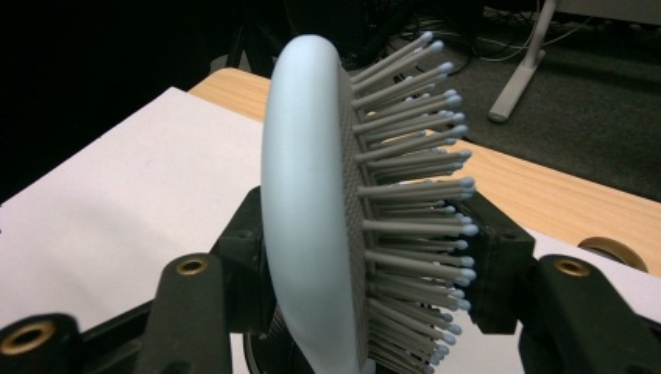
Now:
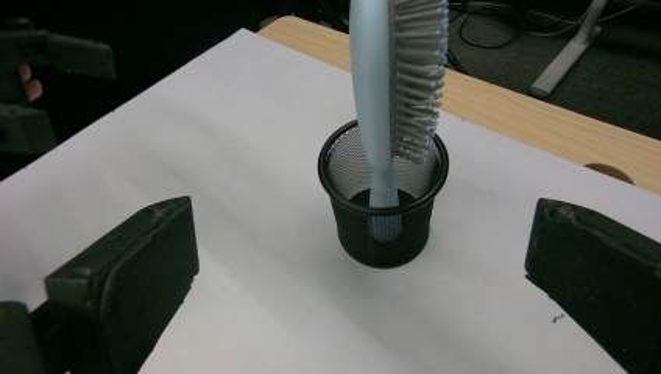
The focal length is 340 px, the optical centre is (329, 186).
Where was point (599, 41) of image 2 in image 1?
[545, 63]
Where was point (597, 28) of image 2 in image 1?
[542, 52]
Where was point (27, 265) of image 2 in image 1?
out of view
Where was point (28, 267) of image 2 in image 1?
out of view
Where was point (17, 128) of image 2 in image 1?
moved
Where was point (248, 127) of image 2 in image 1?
[174, 219]
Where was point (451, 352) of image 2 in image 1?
out of view
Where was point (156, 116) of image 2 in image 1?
[57, 210]
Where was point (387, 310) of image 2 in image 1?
out of view
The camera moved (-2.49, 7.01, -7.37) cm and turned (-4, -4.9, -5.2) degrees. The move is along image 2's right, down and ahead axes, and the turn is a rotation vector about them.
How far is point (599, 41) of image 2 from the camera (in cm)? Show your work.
In image 1: (545, 63)
Lens distortion: small
Corrected for the turn = (545, 63) rotated by (4, 4.9, 5.2) degrees = (608, 50)
Disparity in x = 608 - 599 = 9 px, too small to triangulate
Estimated depth ~ 140.3 cm
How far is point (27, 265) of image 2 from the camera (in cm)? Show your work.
In image 1: out of view, so can't triangulate
Estimated depth ~ 34.1 cm
